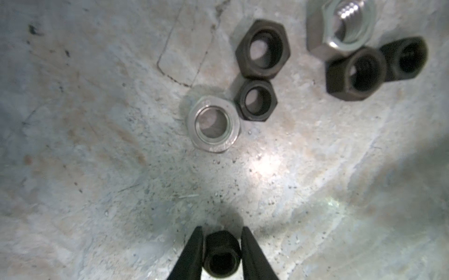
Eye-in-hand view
[INFO] the tall silver nut @ [340, 20] in-plane end effector correction: 5.9 cm to the right, then 10.3 cm up
[INFO] the black hex nut @ [406, 54] in-plane end effector correction: 9.1 cm to the right, then 8.9 cm up
[INFO] lens-to-tall silver nut @ [340, 20] distance: 7.7 cm
[INFO] the black hex nut @ [406, 54] along-axis offset from the jaw tips: 2.5 cm
